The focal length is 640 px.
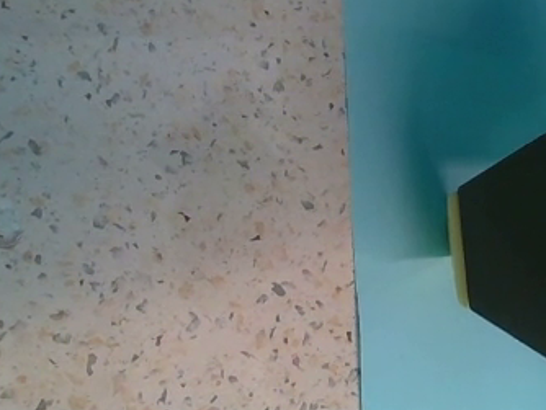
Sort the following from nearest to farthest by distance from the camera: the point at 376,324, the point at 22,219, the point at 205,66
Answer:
the point at 22,219, the point at 205,66, the point at 376,324

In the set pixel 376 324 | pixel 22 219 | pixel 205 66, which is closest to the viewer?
pixel 22 219

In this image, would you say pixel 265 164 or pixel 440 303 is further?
pixel 440 303

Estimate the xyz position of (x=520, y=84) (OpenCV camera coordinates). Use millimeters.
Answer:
(97, -47, 244)

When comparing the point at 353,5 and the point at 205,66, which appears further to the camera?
the point at 353,5

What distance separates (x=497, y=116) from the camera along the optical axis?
0.770 ft

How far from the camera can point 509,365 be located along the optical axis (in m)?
0.229

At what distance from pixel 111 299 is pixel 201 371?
0.101ft

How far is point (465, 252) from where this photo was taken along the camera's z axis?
0.186m

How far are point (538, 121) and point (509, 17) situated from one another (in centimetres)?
4.2

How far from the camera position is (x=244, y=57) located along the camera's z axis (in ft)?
0.594

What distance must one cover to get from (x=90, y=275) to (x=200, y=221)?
3.1cm

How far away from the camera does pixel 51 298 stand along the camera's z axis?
15.0 cm

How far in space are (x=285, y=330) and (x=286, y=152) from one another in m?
0.051

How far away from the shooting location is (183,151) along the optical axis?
0.170 m

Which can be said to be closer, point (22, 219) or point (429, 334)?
point (22, 219)

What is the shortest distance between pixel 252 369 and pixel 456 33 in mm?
139

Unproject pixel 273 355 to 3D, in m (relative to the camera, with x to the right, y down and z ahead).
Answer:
(0.000, 0.043, 0.179)

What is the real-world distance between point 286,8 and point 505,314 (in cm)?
10.8

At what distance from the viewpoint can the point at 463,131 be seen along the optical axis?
22.5 cm

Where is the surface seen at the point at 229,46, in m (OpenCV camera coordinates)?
(-0.011, -0.043, 0.179)

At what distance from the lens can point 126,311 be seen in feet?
0.520

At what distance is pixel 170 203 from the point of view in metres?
0.167
